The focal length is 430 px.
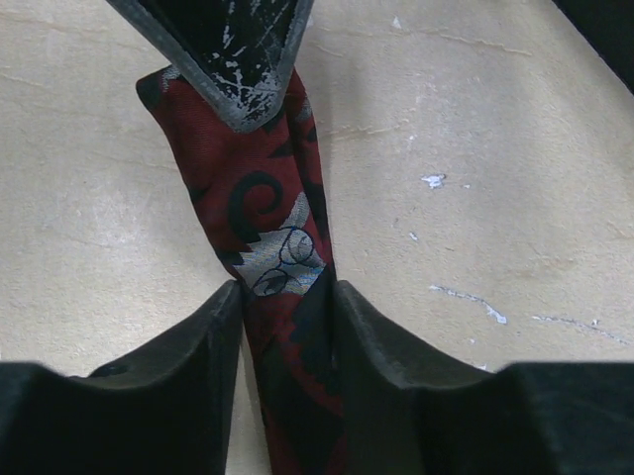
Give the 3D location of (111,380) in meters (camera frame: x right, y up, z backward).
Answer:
(-0.032, -0.022, -0.064)

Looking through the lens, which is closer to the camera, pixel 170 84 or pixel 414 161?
pixel 170 84

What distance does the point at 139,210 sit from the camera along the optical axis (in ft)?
0.501

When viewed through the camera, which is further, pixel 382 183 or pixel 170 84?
pixel 382 183

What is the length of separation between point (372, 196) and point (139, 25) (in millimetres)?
102

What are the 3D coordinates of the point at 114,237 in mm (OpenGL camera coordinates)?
(-73, 0, -151)

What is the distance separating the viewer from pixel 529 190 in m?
0.166

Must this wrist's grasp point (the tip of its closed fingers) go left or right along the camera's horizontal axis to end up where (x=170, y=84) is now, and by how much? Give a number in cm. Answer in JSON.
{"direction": "left", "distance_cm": 2.3}

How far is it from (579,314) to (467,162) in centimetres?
6.9

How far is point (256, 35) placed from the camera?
0.087 meters

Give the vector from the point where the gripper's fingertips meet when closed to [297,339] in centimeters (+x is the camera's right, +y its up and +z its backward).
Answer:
(0.5, -1.4, 1.8)

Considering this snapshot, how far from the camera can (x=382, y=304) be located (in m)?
0.156

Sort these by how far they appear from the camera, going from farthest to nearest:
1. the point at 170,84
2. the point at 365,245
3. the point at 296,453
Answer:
the point at 365,245 → the point at 296,453 → the point at 170,84

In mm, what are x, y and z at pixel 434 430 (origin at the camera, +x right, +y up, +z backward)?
(14, -24, -53)

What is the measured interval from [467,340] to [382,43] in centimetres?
11.7

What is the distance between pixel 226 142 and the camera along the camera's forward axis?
4.18 inches

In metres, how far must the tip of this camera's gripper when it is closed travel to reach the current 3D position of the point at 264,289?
0.020

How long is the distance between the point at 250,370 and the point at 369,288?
5.1 centimetres

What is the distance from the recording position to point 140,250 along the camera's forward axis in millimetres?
151

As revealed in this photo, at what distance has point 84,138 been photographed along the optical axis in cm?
15.4

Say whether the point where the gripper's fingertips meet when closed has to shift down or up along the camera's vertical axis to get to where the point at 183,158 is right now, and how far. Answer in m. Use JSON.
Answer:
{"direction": "up", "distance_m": 0.038}

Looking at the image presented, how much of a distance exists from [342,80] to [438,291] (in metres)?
0.087

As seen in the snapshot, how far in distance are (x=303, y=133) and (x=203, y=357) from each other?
0.071 meters

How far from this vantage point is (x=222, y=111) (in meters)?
0.098

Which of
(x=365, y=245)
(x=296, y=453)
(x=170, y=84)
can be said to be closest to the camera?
(x=170, y=84)

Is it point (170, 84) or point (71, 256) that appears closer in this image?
point (170, 84)

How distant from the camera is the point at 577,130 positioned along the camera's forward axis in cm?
17.1
